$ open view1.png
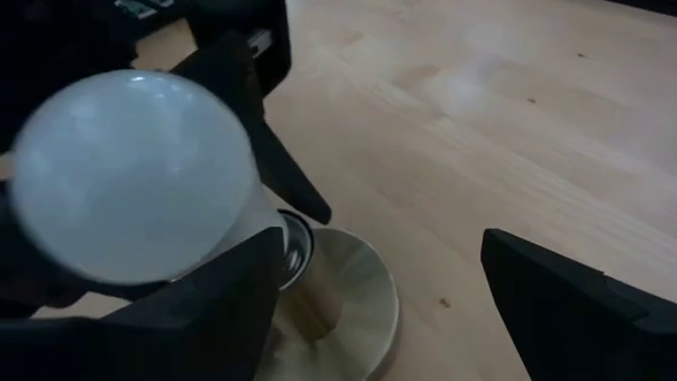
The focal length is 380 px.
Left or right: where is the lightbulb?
Left
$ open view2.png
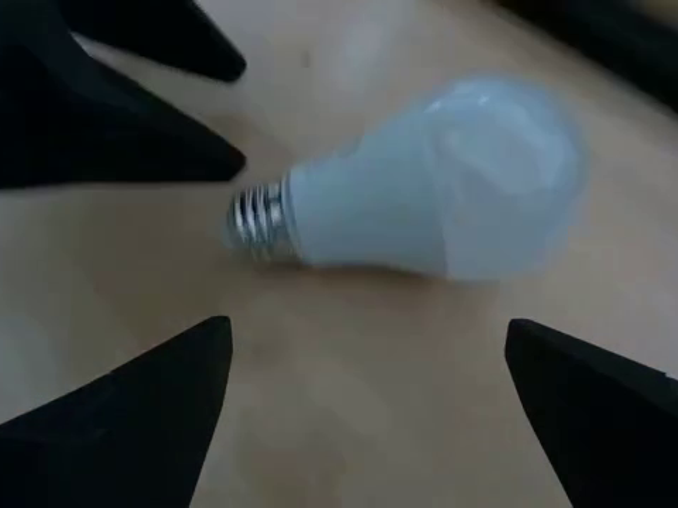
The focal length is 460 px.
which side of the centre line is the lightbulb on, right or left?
Right
